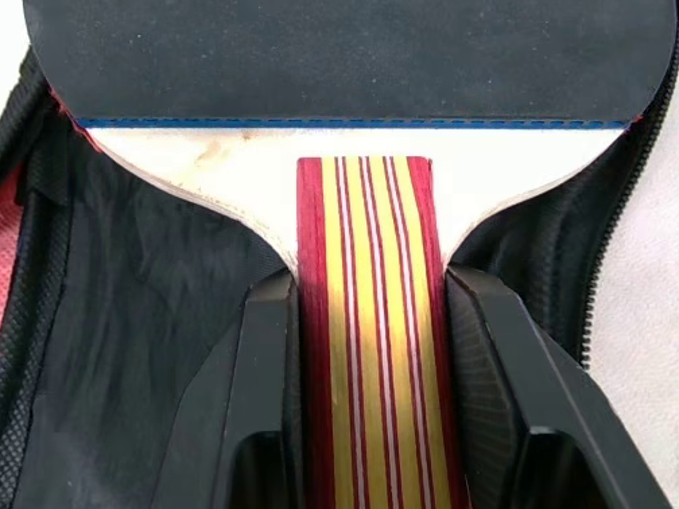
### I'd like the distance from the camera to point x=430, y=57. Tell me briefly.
I'd estimate 11.3 cm.

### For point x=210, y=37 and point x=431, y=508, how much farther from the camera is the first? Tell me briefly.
It's 3.4 cm farther away.

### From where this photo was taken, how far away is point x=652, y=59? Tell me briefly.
Its depth is about 12.0 cm.

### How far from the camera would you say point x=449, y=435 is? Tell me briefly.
7.9 cm from the camera.

